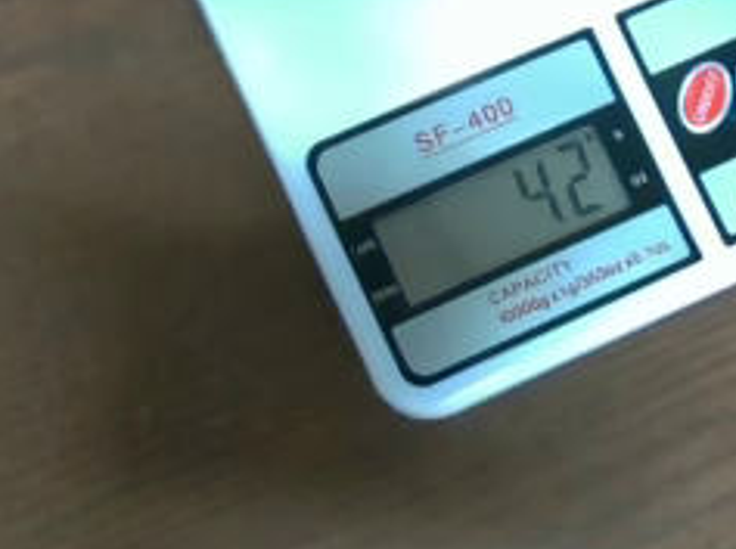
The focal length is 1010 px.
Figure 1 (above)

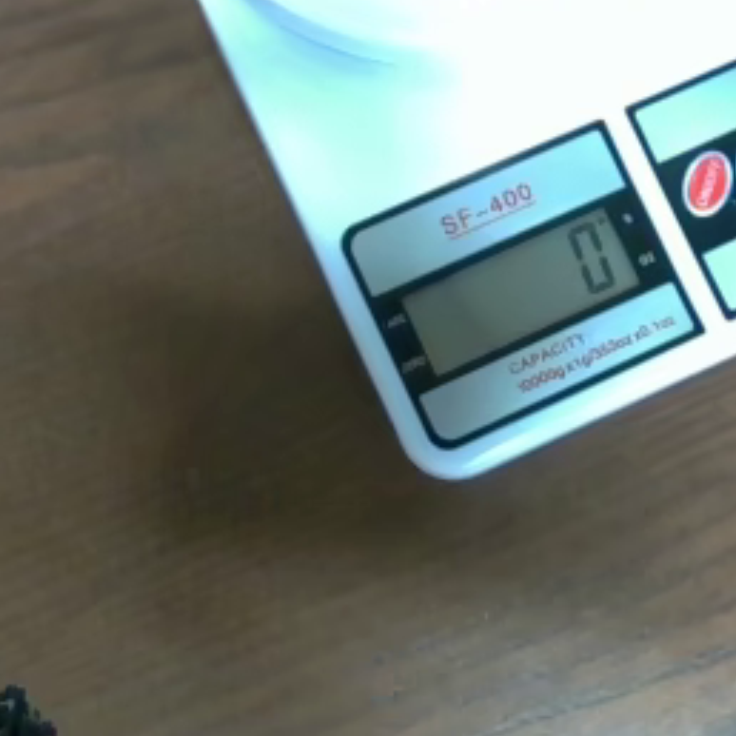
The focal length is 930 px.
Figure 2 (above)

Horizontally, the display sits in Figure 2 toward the right.
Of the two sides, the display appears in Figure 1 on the right.
